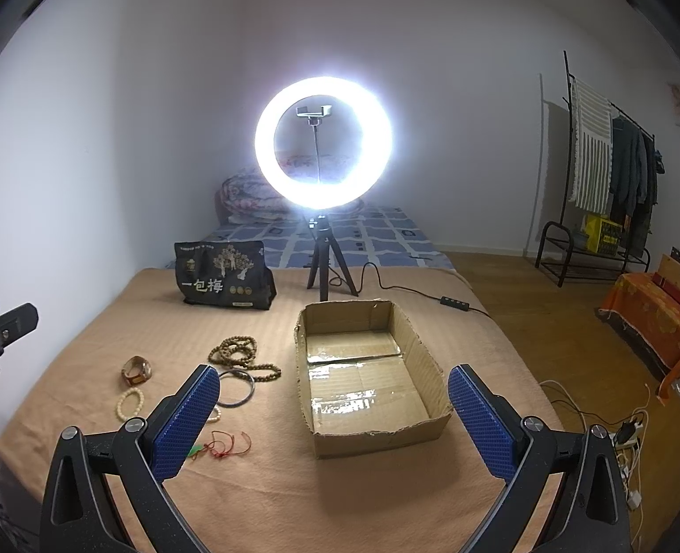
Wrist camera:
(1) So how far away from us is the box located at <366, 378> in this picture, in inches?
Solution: 15.1 inches
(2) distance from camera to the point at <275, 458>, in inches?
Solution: 10.4 inches
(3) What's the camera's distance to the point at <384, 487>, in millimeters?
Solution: 230 millimeters
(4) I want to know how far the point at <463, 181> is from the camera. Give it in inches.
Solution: 65.3 inches
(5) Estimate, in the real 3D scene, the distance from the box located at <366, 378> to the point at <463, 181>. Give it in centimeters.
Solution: 171.6 centimeters
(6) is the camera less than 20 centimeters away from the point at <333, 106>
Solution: no
